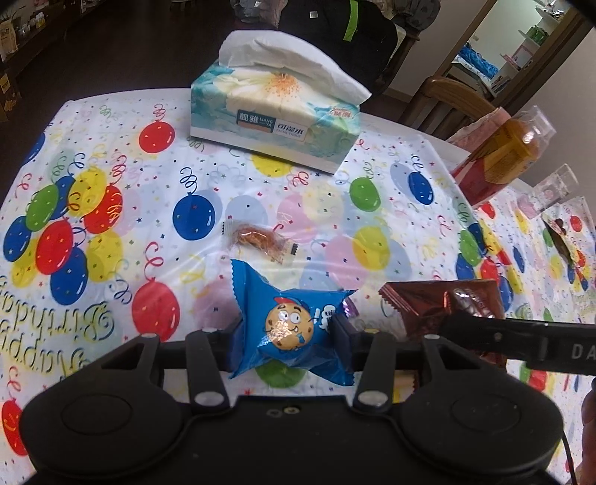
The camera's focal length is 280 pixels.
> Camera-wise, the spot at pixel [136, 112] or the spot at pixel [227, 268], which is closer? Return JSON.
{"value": "spot at pixel [227, 268]"}
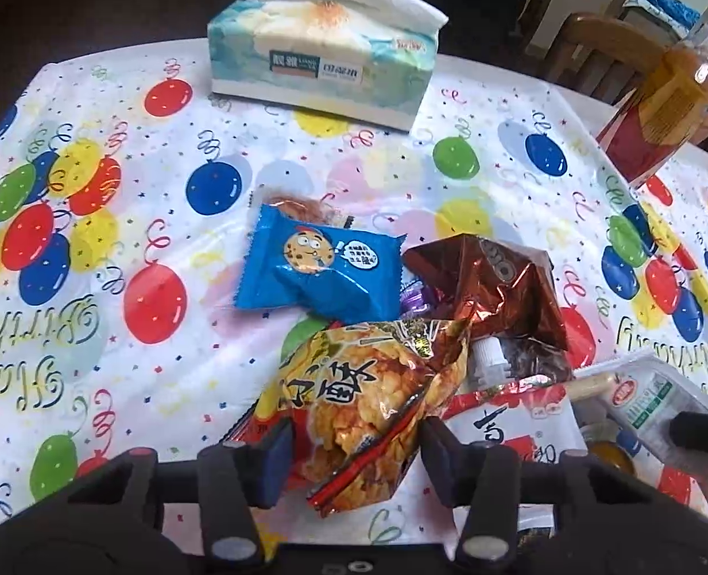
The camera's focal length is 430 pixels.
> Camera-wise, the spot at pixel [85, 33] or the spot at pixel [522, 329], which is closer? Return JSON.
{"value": "spot at pixel [522, 329]"}
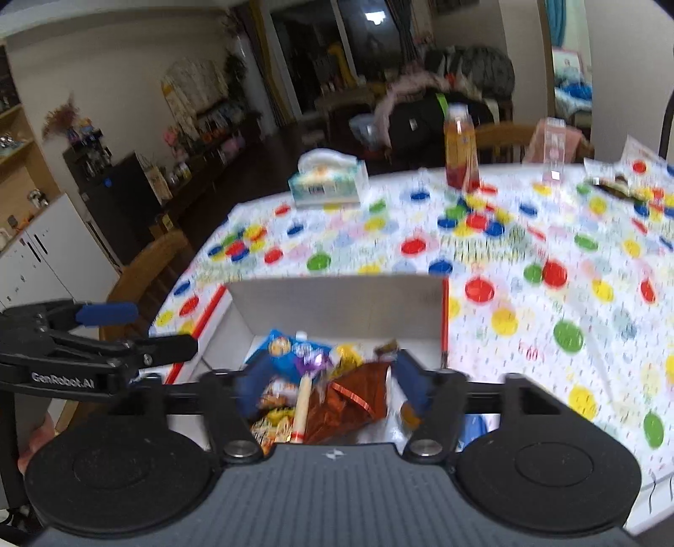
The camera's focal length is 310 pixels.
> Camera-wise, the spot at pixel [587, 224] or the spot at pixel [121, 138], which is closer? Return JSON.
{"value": "spot at pixel [587, 224]"}
